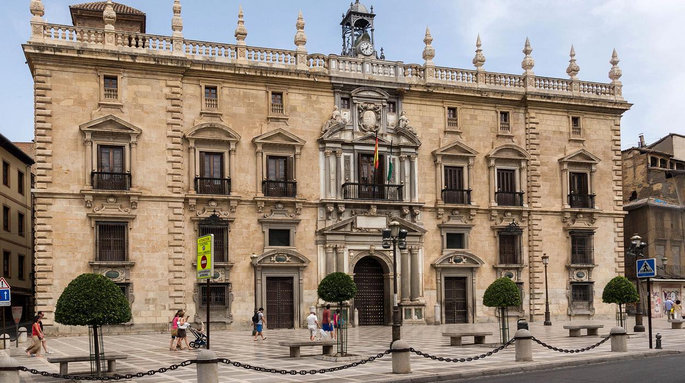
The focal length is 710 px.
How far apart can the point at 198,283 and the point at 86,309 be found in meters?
15.2

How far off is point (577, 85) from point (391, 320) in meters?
16.4

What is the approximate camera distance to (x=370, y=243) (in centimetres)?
3384

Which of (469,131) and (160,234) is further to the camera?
(469,131)

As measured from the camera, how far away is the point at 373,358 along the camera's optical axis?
16906 millimetres

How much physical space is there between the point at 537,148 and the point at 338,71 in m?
11.4

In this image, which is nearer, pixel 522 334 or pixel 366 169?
pixel 522 334

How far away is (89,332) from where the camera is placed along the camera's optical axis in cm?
1742

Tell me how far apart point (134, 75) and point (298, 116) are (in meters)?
7.59

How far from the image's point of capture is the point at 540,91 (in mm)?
37562

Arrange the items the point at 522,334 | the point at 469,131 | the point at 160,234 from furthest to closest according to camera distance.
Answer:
1. the point at 469,131
2. the point at 160,234
3. the point at 522,334

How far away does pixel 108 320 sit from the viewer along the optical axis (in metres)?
16.1

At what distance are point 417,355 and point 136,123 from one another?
16787 millimetres

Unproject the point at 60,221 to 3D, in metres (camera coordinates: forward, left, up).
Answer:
(28.95, 11.47, -1.24)

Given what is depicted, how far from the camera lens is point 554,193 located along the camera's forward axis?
3738 cm

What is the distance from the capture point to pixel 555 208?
3725cm

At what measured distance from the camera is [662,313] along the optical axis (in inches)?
1650

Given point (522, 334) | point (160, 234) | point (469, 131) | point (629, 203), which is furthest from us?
point (629, 203)

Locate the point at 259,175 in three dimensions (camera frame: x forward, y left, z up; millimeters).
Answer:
(32219, 3740, 733)

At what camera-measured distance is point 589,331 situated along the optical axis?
2664 centimetres

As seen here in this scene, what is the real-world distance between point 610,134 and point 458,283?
12.3 metres

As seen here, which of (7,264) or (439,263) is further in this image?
(7,264)

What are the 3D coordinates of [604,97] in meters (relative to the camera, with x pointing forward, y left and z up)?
(39.09, -14.40, 5.17)
